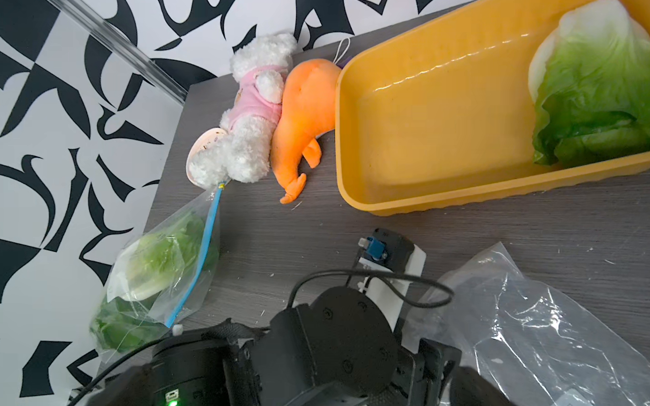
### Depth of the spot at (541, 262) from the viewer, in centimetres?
It's roughly 34 centimetres from the lens.

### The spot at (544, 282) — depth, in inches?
13 inches or so.

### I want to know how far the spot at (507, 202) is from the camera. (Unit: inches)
Its depth is about 15 inches.

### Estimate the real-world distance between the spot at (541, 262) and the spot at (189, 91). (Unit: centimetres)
Just about 84 centimetres.

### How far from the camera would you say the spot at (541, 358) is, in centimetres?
Depth: 32 centimetres.

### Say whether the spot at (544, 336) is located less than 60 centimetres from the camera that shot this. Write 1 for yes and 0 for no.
1

